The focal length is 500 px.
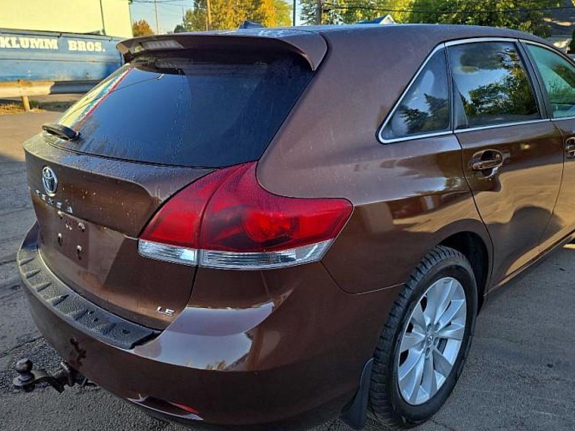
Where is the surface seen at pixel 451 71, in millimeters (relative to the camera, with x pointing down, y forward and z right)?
(-669, 2288, 763)

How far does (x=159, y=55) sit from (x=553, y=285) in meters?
3.15

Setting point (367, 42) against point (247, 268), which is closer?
point (247, 268)

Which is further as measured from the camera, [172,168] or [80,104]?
[80,104]

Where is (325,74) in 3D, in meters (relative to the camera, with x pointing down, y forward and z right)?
(-0.50, 1.78, 0.14)

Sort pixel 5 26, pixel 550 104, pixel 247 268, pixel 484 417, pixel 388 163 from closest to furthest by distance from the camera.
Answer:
pixel 247 268 < pixel 388 163 < pixel 484 417 < pixel 550 104 < pixel 5 26

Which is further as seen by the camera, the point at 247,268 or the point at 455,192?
the point at 455,192

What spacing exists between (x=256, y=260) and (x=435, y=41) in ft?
4.48

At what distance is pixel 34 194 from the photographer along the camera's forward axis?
2303mm

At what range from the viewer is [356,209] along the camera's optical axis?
1.68 meters

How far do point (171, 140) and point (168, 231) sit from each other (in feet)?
1.17

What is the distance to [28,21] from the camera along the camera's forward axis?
19.4 meters

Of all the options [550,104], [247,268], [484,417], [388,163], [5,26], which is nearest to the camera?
[247,268]

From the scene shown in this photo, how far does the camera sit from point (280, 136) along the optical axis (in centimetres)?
163

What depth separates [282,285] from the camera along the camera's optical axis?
5.11ft

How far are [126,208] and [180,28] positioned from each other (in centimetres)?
7605

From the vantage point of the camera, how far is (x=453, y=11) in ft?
97.8

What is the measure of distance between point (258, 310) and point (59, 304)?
917 millimetres

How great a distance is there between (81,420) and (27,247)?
2.82 ft

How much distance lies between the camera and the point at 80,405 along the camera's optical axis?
94.9 inches

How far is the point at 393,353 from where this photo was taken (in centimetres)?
193

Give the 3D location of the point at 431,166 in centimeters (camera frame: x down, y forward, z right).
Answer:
(-20, 199, 58)

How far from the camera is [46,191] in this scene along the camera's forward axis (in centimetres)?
211
